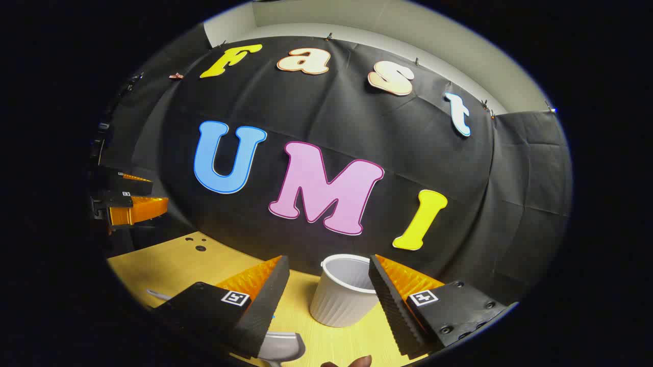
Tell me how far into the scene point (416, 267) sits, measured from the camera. 50.9 cm
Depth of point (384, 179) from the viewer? 44.7 cm
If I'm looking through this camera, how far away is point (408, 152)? 43.4 cm
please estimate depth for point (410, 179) 44.6 cm
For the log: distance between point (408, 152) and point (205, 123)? 67.3 cm
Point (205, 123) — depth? 40.2 cm
